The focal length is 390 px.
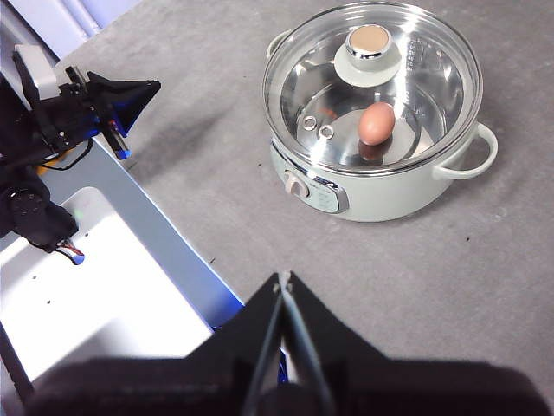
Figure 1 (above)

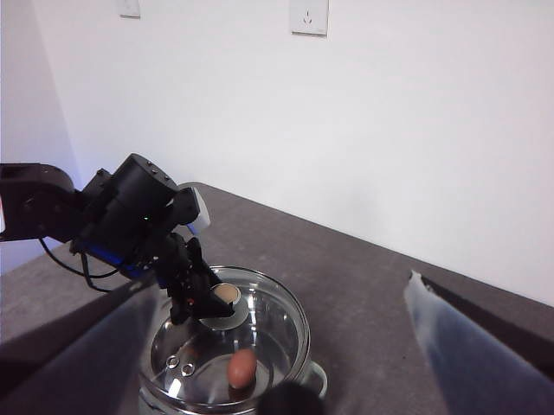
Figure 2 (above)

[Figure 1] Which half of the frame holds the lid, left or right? right
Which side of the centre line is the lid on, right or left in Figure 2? left
